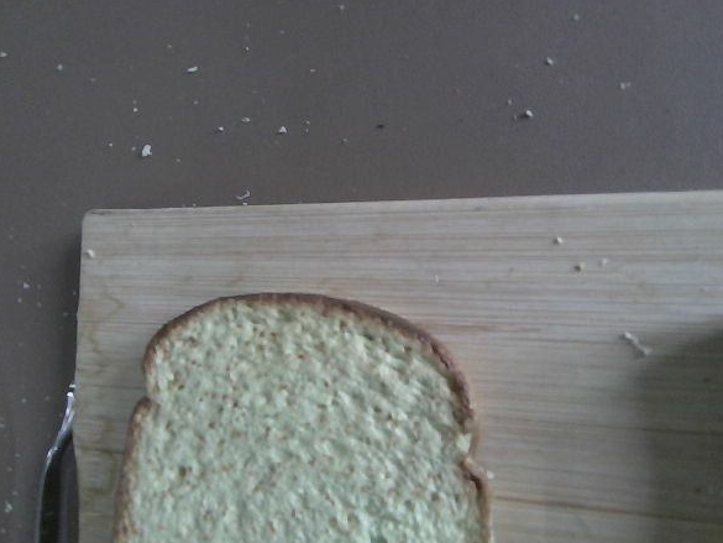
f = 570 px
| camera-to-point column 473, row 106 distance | 7.6 inches |
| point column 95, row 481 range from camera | 8.0 inches |
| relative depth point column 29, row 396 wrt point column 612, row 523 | 3.0 inches |
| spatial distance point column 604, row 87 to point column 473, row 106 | 1.6 inches |
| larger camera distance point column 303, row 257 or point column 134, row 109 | point column 134, row 109 |
